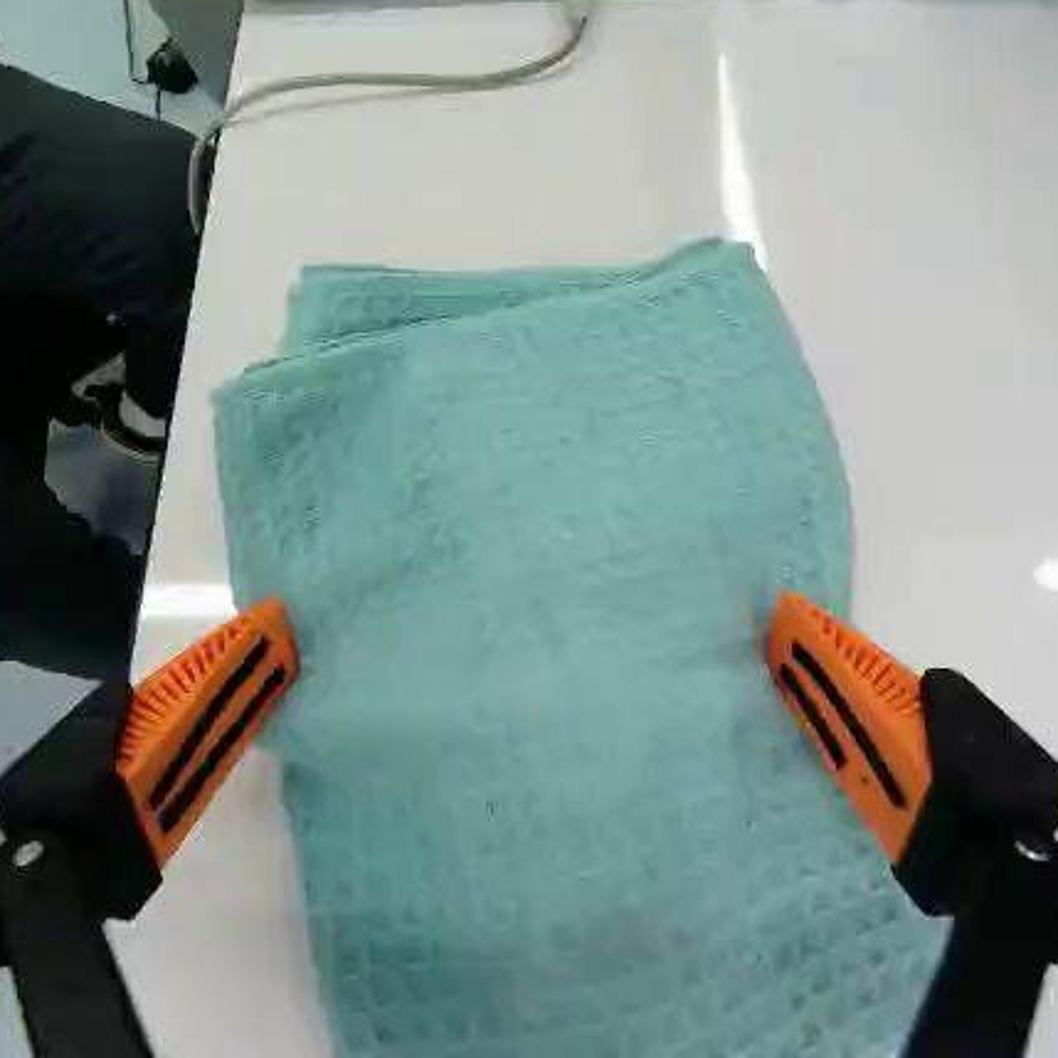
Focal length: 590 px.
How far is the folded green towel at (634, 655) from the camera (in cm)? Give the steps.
True size ≈ 16.5 cm
Opposite edges: (265, 736), (846, 609)
Apparent size = √((846 − 265)² + (736 − 609)²) = 595 px
Distance = focal length × true size ÷ apparent size = 590 × 16.5 ÷ 595 = 16.4 cm
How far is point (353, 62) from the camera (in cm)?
25.9
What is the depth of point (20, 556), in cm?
47.2
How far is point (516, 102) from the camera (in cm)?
25.0
